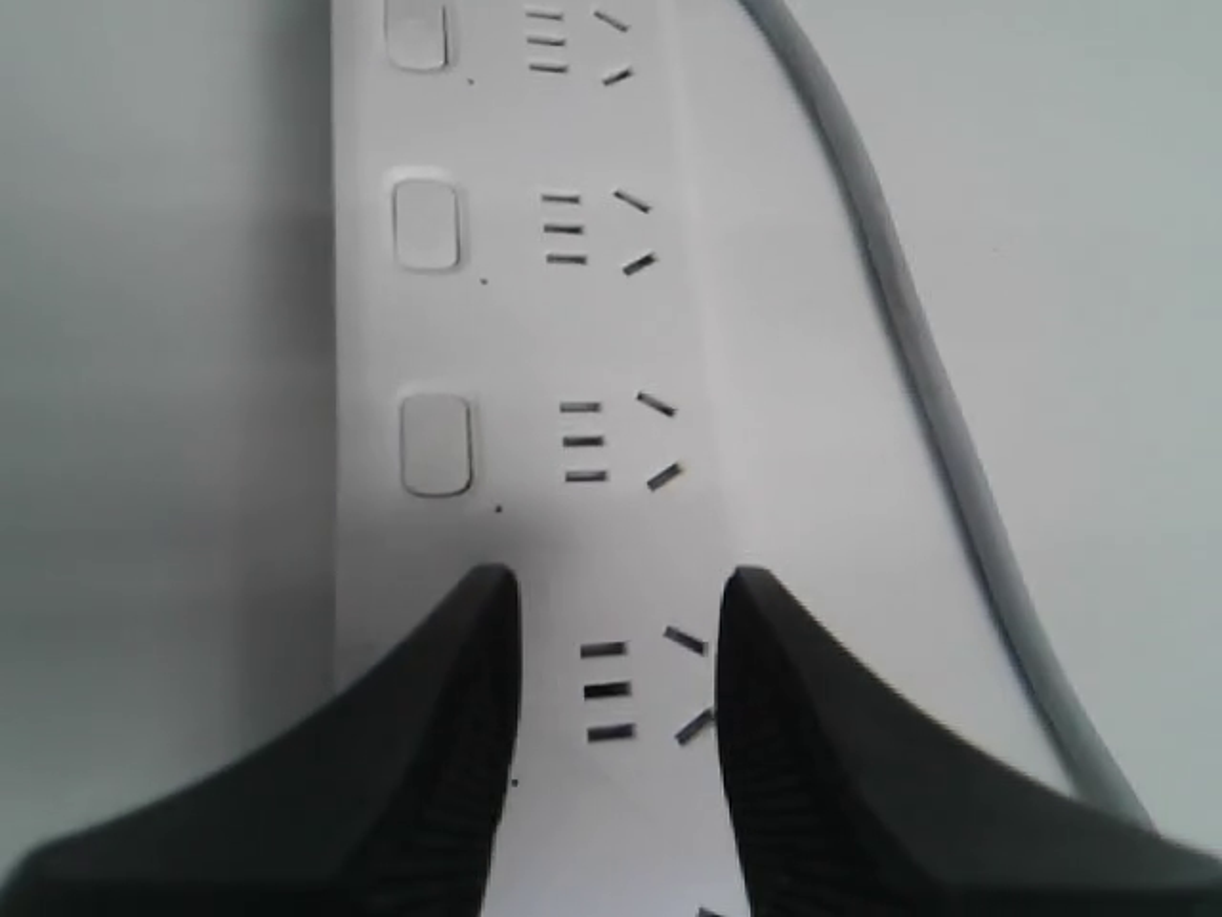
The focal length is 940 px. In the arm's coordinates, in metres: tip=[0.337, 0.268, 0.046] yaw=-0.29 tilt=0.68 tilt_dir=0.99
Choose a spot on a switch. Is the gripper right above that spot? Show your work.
Switch: at (426, 205)
Where the gripper would land: (560, 686)
Offset right in the picture ≈ -0.027 m
Offset up in the picture ≈ 0.085 m
Picture right, in the arm's axes = (cos(yaw), sin(yaw)) = (cos(-0.29), sin(-0.29)) = (0.958, -0.286)
Picture up, in the arm's axes = (-sin(yaw), cos(yaw)) = (0.286, 0.958)
Move = offset right * picture right + offset up * picture up = -0.027 * (0.958, -0.286) + 0.085 * (0.286, 0.958) = (-0.002, 0.089) m
Target = tip + move = (0.337, 0.268) + (-0.002, 0.089) = (0.335, 0.357) m
Length of the move = sqrt((-0.002)^2 + 0.089^2) = 0.089 m
Lined up (within 0.02 m)? 0.089 >= 0.02, so no
